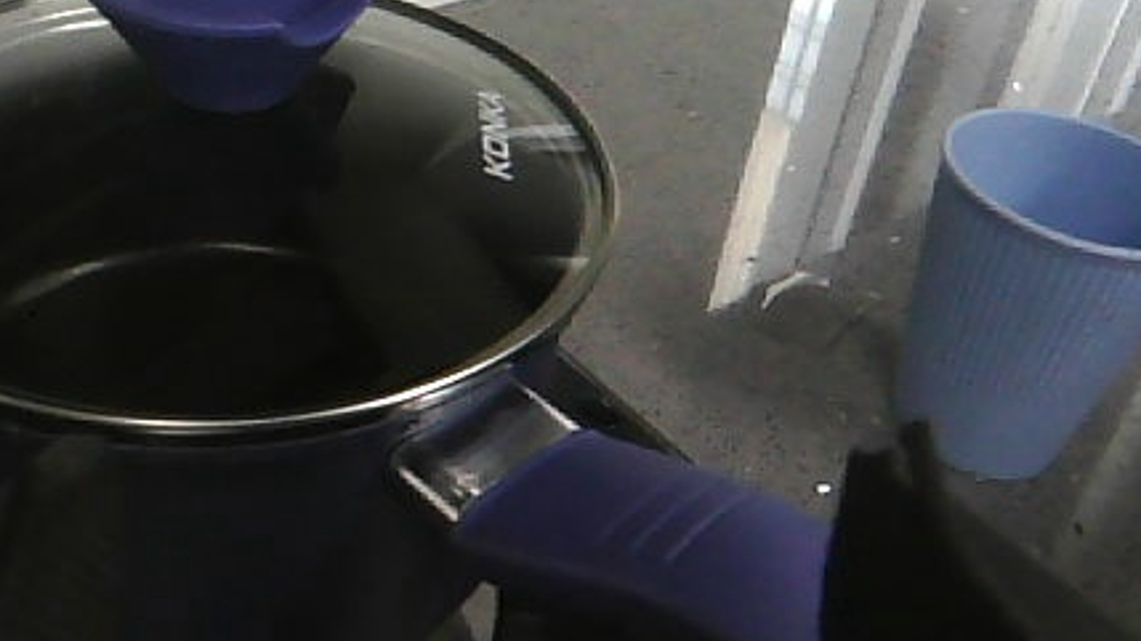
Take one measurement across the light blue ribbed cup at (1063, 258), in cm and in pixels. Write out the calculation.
True span: about 12.0 cm
Edges: (1012, 477), (1096, 122)
Apparent span = sqrt((1096 - 1012)^2 + (477 - 122)^2) = 365 px
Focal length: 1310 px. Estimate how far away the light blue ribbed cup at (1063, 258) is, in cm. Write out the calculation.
Depth = focal length * true span / apparent span = 1310 * 12.0 / 365 = 43.1 cm
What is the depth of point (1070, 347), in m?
0.394
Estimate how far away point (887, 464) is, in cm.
10.8
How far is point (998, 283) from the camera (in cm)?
39.5
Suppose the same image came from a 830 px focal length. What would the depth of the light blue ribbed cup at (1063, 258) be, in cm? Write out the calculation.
Depth = focal length * true span / apparent span = 830 * 12.0 / 365 = 27.3 cm
